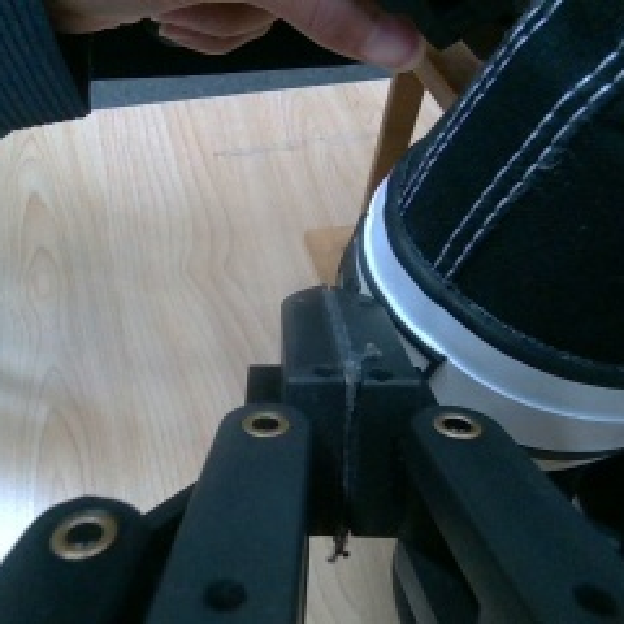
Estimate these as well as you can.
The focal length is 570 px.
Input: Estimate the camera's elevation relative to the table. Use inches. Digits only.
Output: 11.7
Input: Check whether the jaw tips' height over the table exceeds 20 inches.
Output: no
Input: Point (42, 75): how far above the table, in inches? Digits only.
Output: 7.9
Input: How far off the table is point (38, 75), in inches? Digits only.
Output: 7.9
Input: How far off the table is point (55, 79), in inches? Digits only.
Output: 7.9
